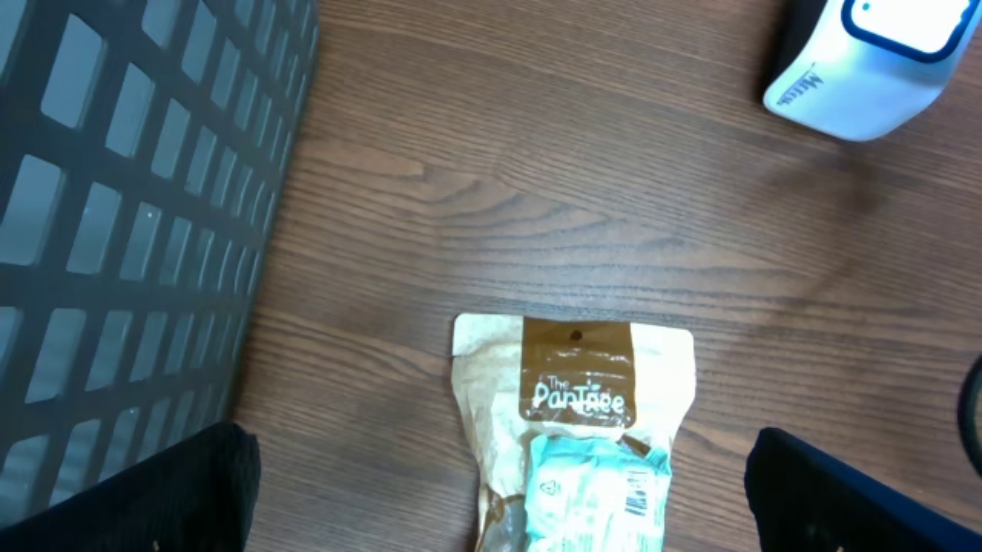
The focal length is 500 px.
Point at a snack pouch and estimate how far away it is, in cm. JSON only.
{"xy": [574, 390], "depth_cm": 29.6}
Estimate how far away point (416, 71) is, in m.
0.351
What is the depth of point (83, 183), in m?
0.134
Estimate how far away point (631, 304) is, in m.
0.340
